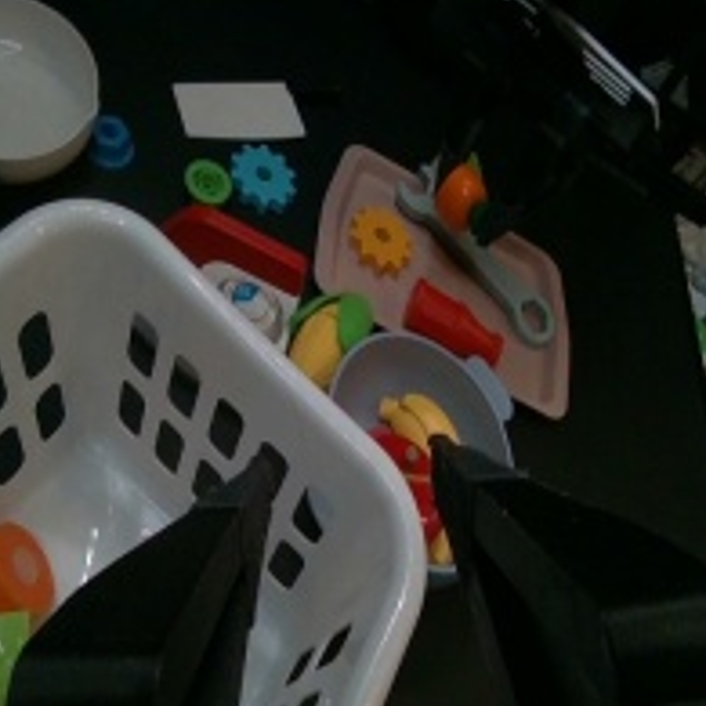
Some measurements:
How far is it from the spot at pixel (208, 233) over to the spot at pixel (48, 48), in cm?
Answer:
around 18.8 centimetres
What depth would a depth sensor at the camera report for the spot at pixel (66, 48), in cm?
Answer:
around 46.3 centimetres
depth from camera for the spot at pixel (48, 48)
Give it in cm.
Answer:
around 46.7 centimetres
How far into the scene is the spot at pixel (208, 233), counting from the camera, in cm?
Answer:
around 43.2 centimetres
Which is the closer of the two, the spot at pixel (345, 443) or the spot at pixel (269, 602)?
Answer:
the spot at pixel (345, 443)
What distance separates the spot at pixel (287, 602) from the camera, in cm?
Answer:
around 32.2 centimetres
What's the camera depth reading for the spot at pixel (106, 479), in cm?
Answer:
around 33.8 centimetres
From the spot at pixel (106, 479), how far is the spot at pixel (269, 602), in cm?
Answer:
around 11.4 centimetres
